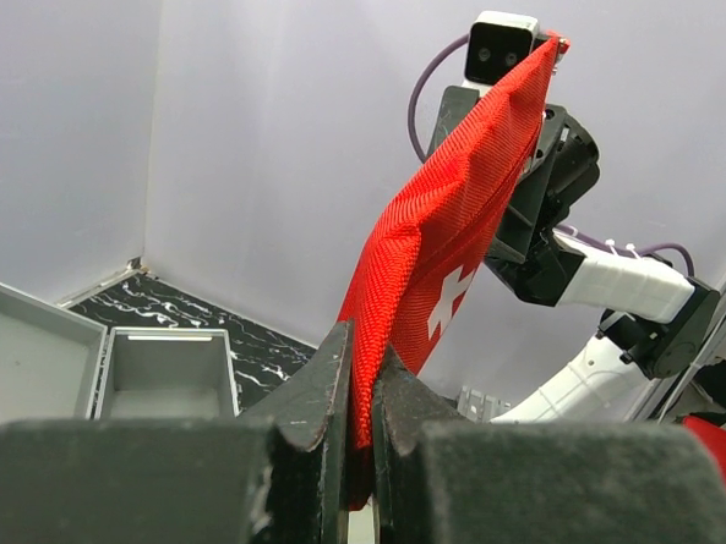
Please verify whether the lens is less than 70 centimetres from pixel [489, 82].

yes

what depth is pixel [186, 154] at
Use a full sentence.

From where the picture was taken, pixel [186, 154] is about 94.1 centimetres away.

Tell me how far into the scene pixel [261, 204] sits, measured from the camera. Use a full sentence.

The depth of pixel [261, 204] is 92.1 centimetres.

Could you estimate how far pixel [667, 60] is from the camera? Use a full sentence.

From the viewpoint of this photo, pixel [667, 60] is 65.4 centimetres away.

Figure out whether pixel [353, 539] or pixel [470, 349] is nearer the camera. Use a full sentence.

Between pixel [470, 349] and pixel [353, 539], the one closer to the camera is pixel [353, 539].

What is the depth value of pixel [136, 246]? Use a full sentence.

Pixel [136, 246] sits 104.1 centimetres from the camera.

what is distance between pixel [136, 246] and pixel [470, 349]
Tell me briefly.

Straight-line distance, pixel [136, 246] to pixel [470, 349]: 73.6 centimetres.

